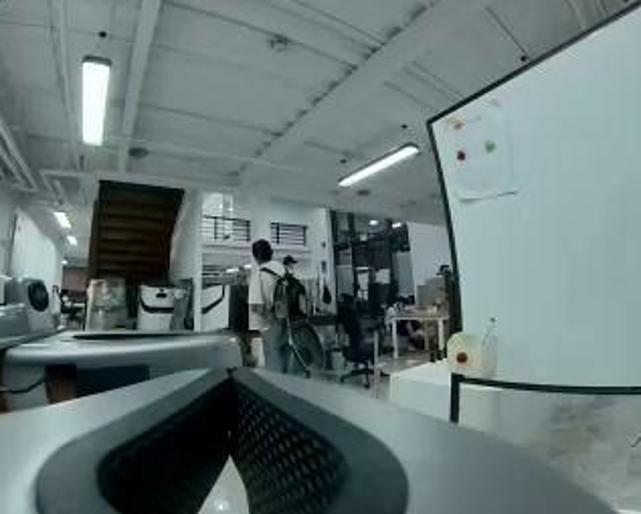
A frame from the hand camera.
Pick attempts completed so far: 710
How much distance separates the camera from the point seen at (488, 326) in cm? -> 86 centimeters
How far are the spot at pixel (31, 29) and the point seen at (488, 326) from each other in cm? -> 279 centimeters
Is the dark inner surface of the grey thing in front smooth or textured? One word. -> Textured
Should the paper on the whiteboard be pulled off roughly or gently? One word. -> Gently
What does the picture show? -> An indoor workspace with a large whiteboard on the right, grey and white machines on the left, and a person wearing a backpack standing in the middle.
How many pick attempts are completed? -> 710 pick attempts
